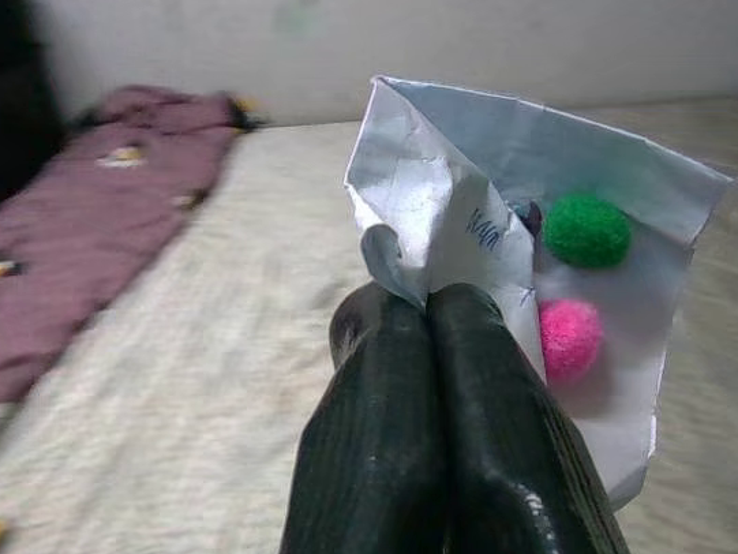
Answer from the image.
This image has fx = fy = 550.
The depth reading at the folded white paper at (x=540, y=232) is 134 millimeters.
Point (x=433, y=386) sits 69 millimeters from the camera.
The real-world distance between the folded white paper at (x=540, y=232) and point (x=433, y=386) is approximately 77 millimeters.
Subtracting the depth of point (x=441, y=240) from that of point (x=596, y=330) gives 28 millimeters.
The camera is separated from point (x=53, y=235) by 988 millimeters.
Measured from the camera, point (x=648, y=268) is 136 millimeters away.
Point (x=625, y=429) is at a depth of 135 millimeters.
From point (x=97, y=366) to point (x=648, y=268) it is 719 millimeters.
